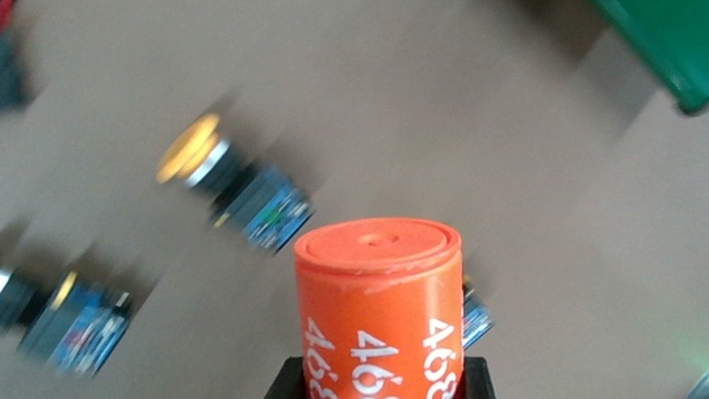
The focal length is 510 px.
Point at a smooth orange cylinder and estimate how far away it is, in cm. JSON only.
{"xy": [378, 344], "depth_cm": 12.2}
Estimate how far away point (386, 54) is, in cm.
30.8
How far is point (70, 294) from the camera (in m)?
0.267
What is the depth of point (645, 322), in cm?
47.1
